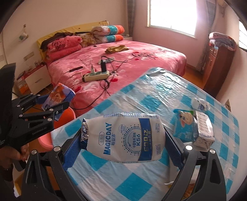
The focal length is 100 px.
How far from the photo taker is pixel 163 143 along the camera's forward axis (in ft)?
0.293

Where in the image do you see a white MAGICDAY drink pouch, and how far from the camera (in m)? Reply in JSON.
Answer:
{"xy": [123, 137], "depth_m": 0.090}

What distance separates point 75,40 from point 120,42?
0.983 metres

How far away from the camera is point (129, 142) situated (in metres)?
0.088

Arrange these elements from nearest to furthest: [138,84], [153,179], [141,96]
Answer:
[153,179], [141,96], [138,84]

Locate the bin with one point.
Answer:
[71, 114]

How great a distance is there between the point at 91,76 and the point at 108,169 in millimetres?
554

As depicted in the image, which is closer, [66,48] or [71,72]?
[71,72]

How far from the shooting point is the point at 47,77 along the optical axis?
129.6 cm

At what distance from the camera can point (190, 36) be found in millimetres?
1519

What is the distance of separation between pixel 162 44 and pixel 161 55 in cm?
176.0

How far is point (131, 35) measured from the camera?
2532mm

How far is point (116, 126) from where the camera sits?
0.094 metres

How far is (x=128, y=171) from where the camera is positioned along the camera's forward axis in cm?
16.2

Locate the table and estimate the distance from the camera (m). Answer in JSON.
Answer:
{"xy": [154, 96], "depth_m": 0.322}

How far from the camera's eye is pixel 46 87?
1.392 meters

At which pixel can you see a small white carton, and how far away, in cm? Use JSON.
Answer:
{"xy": [203, 131], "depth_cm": 16.5}

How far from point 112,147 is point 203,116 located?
11.48 inches

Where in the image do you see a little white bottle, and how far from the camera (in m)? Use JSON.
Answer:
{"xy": [200, 103], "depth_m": 0.255}

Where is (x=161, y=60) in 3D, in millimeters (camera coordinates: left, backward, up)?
(-361, -816, 405)

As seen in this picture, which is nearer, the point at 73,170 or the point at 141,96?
the point at 73,170

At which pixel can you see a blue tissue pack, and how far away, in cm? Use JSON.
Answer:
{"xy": [183, 123], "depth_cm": 20.3}

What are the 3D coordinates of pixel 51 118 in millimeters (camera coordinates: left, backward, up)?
(108, -109, -24)
